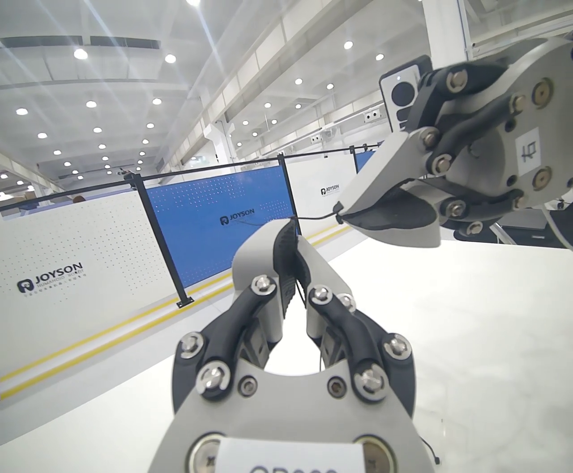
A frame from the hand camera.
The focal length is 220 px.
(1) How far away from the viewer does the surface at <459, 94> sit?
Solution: 0.09 m
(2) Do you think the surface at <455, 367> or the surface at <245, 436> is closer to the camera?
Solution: The surface at <245, 436>
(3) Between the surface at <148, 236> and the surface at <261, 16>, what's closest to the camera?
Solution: The surface at <148, 236>
